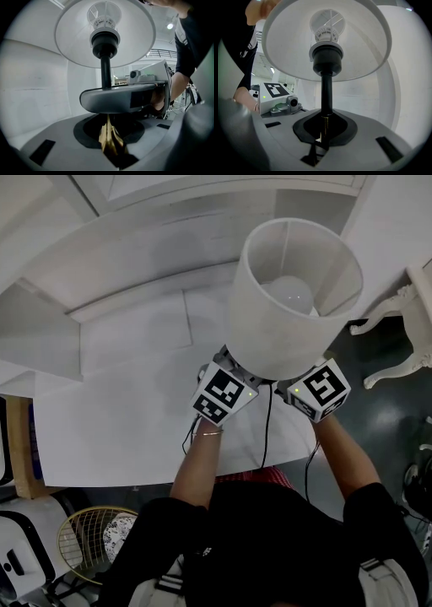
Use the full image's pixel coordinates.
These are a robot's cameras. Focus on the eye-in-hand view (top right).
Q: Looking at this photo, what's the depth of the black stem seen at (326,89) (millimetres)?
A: 83 mm
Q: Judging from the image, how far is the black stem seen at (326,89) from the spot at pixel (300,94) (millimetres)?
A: 520 mm
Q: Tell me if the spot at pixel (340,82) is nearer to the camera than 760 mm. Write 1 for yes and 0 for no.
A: 1
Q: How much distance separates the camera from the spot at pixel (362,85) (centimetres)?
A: 32 cm
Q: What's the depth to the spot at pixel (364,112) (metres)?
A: 0.27 m
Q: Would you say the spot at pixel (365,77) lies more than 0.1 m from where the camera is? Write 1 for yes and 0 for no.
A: 1
